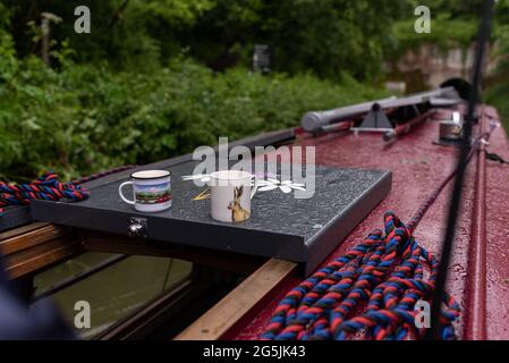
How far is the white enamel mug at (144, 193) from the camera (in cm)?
118.6
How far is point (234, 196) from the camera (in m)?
1.11
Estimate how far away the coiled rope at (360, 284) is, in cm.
87.3
